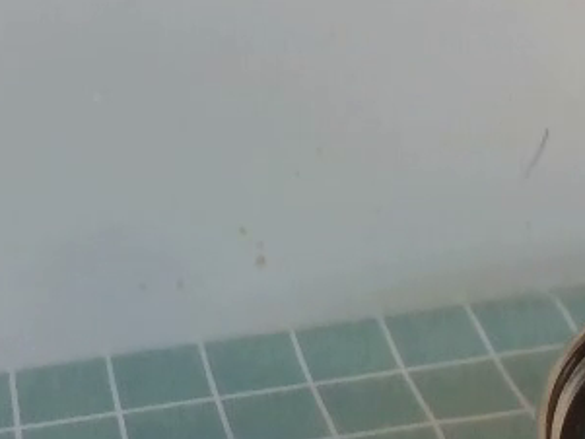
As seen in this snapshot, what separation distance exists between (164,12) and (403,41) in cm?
12.1

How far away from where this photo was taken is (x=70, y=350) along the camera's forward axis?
618 mm

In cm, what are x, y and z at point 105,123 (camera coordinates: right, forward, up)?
(-8.9, 55.4, 4.6)

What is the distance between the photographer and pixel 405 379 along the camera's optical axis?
62.1 centimetres

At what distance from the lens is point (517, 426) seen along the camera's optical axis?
59.4cm

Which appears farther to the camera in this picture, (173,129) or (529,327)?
(529,327)

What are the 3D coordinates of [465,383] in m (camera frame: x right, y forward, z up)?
(0.089, 0.620, -0.085)

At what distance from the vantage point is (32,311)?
23.54 inches

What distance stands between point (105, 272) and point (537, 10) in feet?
0.830

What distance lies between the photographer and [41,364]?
2.027 feet

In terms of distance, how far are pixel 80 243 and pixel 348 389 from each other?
158 mm

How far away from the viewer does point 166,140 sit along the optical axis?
0.568 metres

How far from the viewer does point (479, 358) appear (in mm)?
640

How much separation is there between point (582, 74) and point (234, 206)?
0.192m

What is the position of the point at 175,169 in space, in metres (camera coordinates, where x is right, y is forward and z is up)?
(-0.058, 0.578, 0.025)

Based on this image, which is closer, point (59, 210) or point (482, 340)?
point (59, 210)

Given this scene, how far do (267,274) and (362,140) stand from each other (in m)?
0.090

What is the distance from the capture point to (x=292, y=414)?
0.594 meters

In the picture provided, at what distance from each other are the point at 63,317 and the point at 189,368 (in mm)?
72

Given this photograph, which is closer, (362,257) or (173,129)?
(173,129)

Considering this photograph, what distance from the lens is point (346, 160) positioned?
60.4 cm
